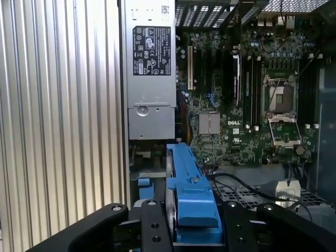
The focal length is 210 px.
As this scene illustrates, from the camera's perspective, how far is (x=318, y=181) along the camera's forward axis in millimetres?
463

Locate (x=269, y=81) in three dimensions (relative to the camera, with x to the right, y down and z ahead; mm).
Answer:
(210, -97, 430)

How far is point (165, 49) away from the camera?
0.27 m

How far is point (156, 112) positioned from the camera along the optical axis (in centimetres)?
28.1

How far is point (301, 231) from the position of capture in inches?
3.49

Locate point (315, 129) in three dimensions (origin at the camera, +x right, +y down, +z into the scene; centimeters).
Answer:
(32.3, 0.2, 45.1)

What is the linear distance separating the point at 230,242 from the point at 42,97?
45.6cm

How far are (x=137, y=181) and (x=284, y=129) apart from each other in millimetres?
342

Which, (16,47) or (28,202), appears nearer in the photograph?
(16,47)

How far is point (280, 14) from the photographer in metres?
0.39

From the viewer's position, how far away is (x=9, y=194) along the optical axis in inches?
16.95

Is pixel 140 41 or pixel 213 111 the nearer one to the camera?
pixel 140 41

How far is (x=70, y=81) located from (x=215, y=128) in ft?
1.03

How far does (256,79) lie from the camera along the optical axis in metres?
0.43

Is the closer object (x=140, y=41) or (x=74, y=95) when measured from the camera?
(x=140, y=41)

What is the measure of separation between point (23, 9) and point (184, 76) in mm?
344

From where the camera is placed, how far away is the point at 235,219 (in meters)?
0.10
